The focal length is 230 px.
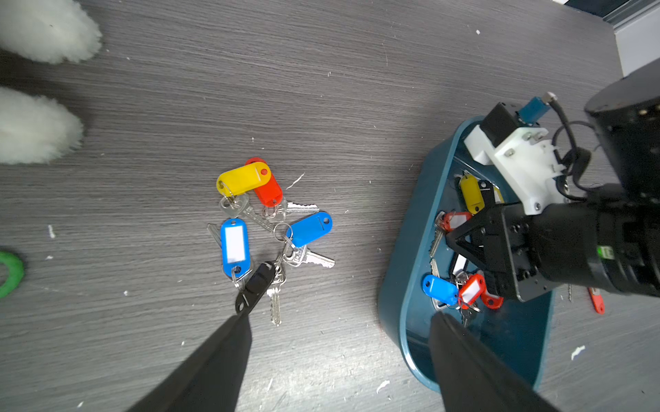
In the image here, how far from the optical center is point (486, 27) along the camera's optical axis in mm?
367

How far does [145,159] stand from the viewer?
0.20 meters

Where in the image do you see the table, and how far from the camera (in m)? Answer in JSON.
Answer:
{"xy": [357, 106], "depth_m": 0.270}

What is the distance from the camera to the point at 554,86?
404 mm

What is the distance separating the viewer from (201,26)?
0.749 ft

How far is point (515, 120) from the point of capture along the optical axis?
179 mm

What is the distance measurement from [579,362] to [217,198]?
51.3 cm

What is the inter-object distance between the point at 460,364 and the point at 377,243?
18.0 cm

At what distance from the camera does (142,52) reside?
209mm

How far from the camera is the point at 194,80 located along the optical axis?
0.22 m

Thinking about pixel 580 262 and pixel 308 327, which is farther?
pixel 308 327

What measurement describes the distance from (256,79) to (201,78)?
0.167 feet

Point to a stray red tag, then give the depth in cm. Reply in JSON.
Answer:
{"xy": [595, 299], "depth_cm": 34.7}

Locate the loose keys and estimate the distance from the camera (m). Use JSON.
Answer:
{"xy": [234, 245], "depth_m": 0.206}

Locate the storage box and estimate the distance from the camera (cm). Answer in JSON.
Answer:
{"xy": [399, 314], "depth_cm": 18.2}

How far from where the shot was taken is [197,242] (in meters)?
0.20

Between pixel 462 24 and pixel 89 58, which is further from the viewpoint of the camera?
pixel 462 24

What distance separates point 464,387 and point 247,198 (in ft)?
0.65

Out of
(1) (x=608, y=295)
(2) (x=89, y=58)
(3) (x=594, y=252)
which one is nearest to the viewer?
(3) (x=594, y=252)

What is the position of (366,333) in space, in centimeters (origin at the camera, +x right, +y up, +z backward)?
(3.2, -13.0, -23.7)

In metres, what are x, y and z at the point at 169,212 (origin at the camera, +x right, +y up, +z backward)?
(-0.143, -0.011, -0.198)
